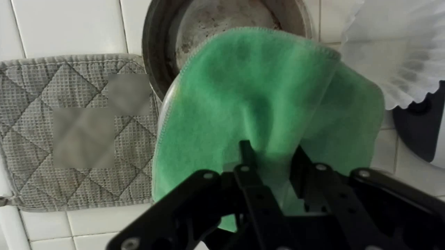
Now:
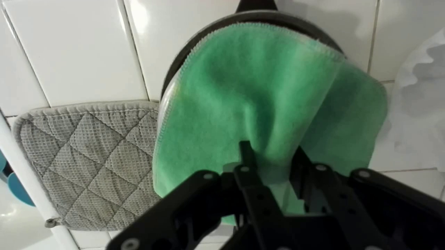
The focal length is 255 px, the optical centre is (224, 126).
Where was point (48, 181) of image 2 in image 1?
[9, 143]
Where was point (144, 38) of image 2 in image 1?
out of view
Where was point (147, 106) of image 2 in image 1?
[127, 56]
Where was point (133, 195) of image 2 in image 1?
[102, 160]
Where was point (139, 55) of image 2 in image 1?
[123, 9]
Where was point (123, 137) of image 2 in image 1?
[99, 91]
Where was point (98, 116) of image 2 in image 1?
[76, 67]
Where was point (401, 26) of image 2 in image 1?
out of view
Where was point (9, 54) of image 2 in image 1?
out of view
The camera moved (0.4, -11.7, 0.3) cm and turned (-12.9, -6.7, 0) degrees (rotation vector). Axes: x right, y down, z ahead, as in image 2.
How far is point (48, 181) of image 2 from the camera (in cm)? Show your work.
In image 1: (9, 143)
Lens distortion: small
Without the rotation = (9, 143) rotated by (12.9, 6.7, 0) degrees = (54, 86)
Parallax in y = 86 - 181 = -95 px
Pixels from centre = 86 - 126 = -40 px
Depth = (focal length · move down - pixels from centre · move ahead) / parallax = (255 · (-11.7) - (-40) · 0.3) / (-95) = (-2983.5 - (-12)) / (-95) = -2971.5 / (-95) = 31.3 cm
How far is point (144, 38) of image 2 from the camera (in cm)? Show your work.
In image 1: out of view, so can't triangulate
Depth ≈ 23.9 cm
